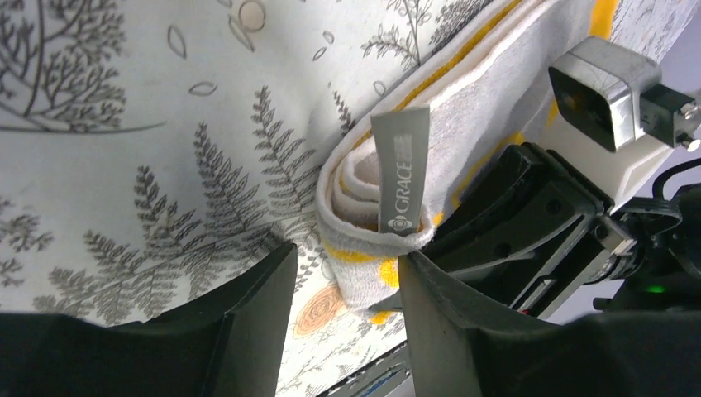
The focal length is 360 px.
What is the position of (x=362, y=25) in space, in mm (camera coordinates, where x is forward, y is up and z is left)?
(111, 56, -3)

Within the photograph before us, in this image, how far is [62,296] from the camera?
0.091 meters

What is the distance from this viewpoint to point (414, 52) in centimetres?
13.6

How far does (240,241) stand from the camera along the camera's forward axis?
12.7 centimetres

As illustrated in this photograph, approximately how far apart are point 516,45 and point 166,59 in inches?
5.79

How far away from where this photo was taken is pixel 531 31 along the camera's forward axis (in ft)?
0.538

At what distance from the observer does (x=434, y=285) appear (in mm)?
94

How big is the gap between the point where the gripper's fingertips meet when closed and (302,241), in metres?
0.020

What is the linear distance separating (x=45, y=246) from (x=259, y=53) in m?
0.069

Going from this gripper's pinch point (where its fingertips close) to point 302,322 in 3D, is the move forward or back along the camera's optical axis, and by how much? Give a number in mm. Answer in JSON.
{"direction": "forward", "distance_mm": 47}

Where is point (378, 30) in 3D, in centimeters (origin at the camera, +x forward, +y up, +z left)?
(11.7, 5.7, -0.9)

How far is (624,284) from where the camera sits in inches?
10.00

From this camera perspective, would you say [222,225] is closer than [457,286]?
No

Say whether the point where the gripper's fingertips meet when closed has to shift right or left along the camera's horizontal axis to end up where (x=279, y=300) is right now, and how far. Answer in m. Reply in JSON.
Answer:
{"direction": "left", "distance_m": 0.021}

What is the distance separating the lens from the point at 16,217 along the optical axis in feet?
0.246

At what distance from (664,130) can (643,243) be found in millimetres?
90

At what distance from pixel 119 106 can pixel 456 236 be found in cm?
16.7

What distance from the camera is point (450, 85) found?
0.458 feet

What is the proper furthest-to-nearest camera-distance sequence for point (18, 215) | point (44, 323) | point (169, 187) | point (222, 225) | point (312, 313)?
1. point (312, 313)
2. point (222, 225)
3. point (169, 187)
4. point (18, 215)
5. point (44, 323)

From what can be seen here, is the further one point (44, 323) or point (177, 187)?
point (177, 187)

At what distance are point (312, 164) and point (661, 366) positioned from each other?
4.41 inches

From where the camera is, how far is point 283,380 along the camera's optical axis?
0.732 feet

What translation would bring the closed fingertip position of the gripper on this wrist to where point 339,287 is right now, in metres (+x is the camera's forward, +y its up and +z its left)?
(0.055, -0.029, 0.005)

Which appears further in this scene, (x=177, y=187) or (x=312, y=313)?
(x=312, y=313)

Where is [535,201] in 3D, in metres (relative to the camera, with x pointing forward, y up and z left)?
(0.181, 0.000, -0.093)

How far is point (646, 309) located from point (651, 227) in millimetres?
63

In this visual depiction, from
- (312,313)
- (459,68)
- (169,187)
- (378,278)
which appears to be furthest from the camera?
(312,313)
